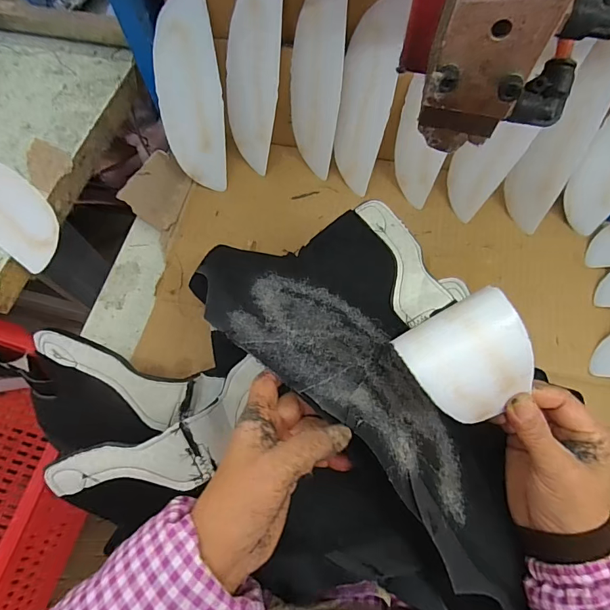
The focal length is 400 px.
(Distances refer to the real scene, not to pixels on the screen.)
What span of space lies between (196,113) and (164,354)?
29.0cm

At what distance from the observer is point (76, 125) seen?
1.707 feet

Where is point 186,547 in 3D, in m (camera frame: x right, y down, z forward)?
(-0.065, 0.133, 0.230)

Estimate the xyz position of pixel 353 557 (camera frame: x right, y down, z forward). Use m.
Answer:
(0.038, 0.197, 0.324)

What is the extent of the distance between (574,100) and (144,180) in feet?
1.675

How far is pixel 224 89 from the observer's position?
0.485m

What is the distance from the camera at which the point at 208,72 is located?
455 mm

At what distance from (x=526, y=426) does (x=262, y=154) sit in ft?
1.390

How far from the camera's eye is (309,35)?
0.436 metres

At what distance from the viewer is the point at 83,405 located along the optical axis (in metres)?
0.457

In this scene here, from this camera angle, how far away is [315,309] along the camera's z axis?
0.354m

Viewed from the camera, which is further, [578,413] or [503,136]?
[503,136]

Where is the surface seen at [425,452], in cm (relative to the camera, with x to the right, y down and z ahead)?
(8.8, 10.7, 29.7)

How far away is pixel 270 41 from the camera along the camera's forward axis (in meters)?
0.430

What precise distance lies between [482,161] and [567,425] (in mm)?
318

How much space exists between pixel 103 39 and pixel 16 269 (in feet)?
1.268

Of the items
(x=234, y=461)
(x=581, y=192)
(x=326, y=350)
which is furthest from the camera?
(x=581, y=192)

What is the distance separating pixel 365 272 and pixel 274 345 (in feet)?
0.369

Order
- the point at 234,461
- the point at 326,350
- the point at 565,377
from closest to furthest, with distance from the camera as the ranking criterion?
the point at 234,461
the point at 326,350
the point at 565,377

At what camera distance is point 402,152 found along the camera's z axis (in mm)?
496

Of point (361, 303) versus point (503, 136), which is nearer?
point (361, 303)

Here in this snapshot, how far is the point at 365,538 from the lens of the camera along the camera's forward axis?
1.059 feet

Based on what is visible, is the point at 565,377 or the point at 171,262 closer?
the point at 565,377
